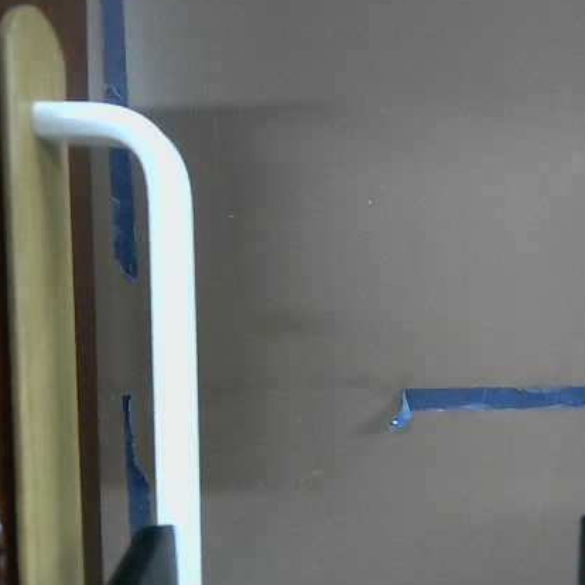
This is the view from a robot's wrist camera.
To line up with the white bar handle at (175, 385), the gripper must shift left.
Along the camera's viewing axis, the white bar handle at (175, 385) is 160 mm out.
